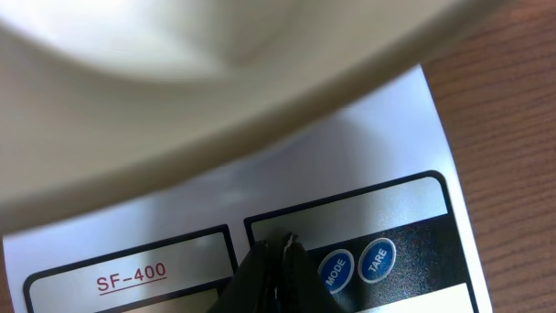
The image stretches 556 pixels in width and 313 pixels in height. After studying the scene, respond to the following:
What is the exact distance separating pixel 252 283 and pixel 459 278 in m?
0.07

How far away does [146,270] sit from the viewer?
95 mm

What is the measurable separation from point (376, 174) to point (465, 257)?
0.04m

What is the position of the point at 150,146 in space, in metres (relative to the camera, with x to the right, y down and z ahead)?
(-0.041, -0.003, 0.097)

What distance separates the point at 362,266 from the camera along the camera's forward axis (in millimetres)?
97

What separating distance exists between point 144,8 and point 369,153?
10.0 centimetres

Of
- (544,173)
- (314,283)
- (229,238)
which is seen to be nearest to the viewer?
(314,283)

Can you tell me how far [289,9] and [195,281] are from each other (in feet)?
0.33

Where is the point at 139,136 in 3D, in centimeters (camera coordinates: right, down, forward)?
(-4.5, -0.6, 9.7)

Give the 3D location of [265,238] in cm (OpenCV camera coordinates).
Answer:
(-0.4, 2.7, 9.7)

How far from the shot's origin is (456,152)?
119mm

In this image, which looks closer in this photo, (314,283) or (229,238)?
(314,283)

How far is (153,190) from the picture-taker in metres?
0.10

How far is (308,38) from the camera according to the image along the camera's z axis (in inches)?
4.18

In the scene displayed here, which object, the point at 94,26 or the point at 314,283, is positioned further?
the point at 94,26

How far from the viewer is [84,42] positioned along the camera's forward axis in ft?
0.36

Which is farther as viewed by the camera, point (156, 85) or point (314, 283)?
point (156, 85)

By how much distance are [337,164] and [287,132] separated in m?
0.02

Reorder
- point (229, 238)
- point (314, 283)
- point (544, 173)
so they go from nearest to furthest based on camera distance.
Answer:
point (314, 283) → point (229, 238) → point (544, 173)

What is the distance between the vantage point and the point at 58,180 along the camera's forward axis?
96 millimetres

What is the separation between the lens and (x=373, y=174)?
0.10m

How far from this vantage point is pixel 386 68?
10.9cm

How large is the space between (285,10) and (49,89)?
0.296ft
